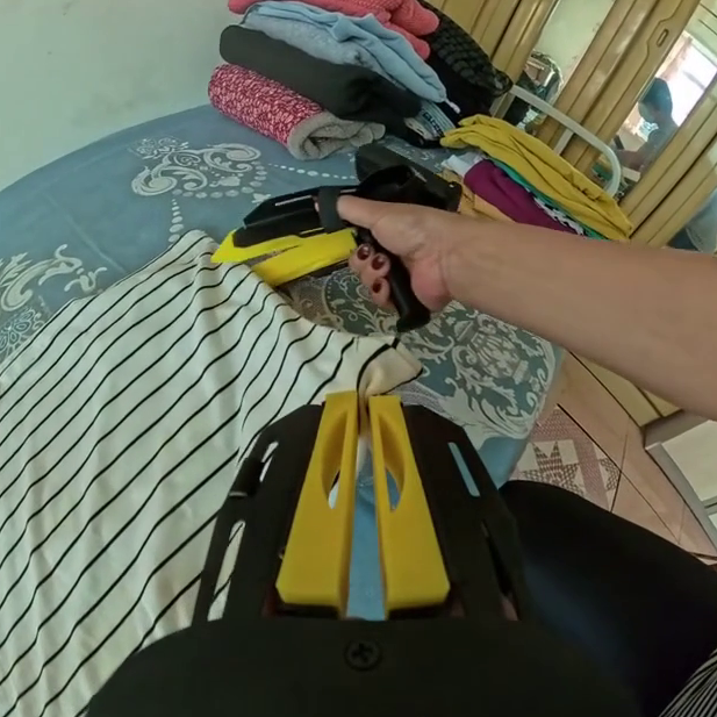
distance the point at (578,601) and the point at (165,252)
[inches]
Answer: approximately 26.4 in
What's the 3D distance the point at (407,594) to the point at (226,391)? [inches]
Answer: approximately 12.1 in
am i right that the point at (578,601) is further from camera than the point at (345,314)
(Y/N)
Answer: N
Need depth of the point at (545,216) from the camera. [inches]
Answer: approximately 25.0 in
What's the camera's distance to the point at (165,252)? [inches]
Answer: approximately 16.6 in
